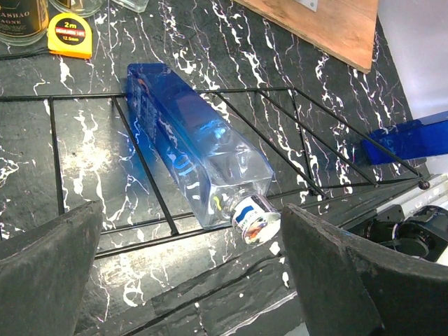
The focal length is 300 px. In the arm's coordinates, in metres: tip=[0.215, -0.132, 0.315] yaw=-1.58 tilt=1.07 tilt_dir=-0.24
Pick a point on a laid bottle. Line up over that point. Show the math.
Laid bottle: at (219, 169)
Where the gripper would land: (107, 212)
Offset right in the image ≈ 0.055 m
Offset up in the image ≈ 0.033 m
Image right, in the arm's axes = (cos(yaw), sin(yaw)) = (cos(-1.58), sin(-1.58)) = (-0.009, -1.000)
Image up, in the arm's axes = (-sin(yaw), cos(yaw)) = (1.000, -0.009)
Move = offset right * image right + offset up * image up = 0.055 * (-0.009, -1.000) + 0.033 * (1.000, -0.009) = (0.033, -0.055) m
New position = tip + move = (0.215, -0.132) + (0.033, -0.055) = (0.248, -0.187) m
Length of the move = sqrt(0.033^2 + (-0.055)^2) = 0.064 m
Lined up before moving (within 0.02 m)? 0.064 >= 0.02, so no
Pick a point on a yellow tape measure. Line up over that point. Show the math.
Yellow tape measure: at (69, 29)
Where the gripper would land: (107, 212)
Offset right in the image ≈ -0.065 m
Offset up in the image ≈ 0.248 m
Image right, in the arm's axes = (cos(yaw), sin(yaw)) = (cos(-1.58), sin(-1.58)) = (-0.009, -1.000)
Image up, in the arm's axes = (-sin(yaw), cos(yaw)) = (1.000, -0.009)
Move = offset right * image right + offset up * image up = -0.065 * (-0.009, -1.000) + 0.248 * (1.000, -0.009) = (0.249, 0.063) m
New position = tip + move = (0.215, -0.132) + (0.249, 0.063) = (0.464, -0.069) m
Length of the move = sqrt(0.249^2 + 0.063^2) = 0.257 m
Lined up before moving (within 0.02 m)? 0.257 >= 0.02, so no
